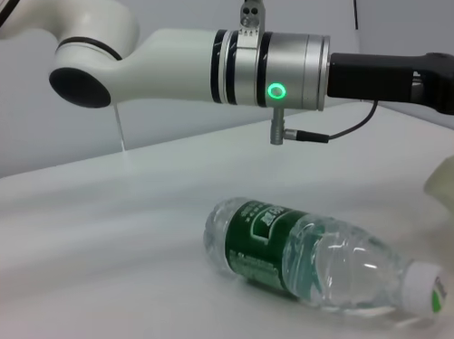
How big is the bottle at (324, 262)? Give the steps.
Actual span ≈ 17.9 cm
Endpoints: (206, 223), (443, 302)
Apparent span = √((443 − 206)² + (302 − 223)²) = 250 px
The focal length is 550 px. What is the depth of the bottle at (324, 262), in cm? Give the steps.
Distance from the camera = focal length × actual span ÷ apparent span = 550 × 17.9 ÷ 250 = 39.4 cm
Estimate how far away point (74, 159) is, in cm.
82.1
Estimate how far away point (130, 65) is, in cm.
42.1
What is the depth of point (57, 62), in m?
0.431
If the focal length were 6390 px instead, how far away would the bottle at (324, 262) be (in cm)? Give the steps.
Distance from the camera = focal length × actual span ÷ apparent span = 6390 × 17.9 ÷ 250 = 457.5 cm
